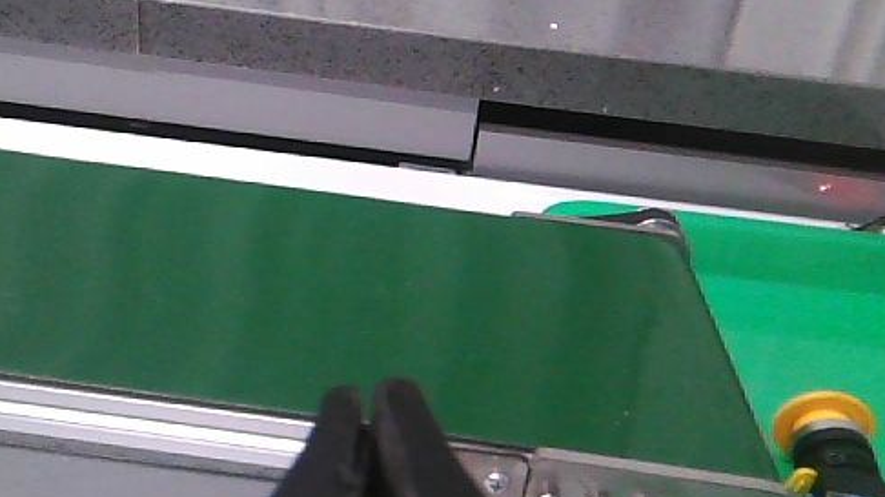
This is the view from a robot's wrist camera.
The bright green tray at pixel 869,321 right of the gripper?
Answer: yes
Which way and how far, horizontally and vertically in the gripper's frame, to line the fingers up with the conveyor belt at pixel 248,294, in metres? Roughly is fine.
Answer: 0.05 metres left, then 0.07 metres down
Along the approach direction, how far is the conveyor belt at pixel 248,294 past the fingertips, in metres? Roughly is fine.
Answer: 0.19 metres
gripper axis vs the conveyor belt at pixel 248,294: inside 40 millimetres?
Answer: no
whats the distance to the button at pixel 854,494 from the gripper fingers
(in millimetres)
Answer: 260 millimetres
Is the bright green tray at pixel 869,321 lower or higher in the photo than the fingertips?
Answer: higher
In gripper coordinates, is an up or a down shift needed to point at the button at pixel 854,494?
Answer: down
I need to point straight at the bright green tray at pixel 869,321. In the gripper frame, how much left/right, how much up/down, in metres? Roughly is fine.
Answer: 0.25 metres right, then 0.14 metres down
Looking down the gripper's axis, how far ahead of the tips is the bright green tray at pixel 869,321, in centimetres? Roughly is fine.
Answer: 30 centimetres
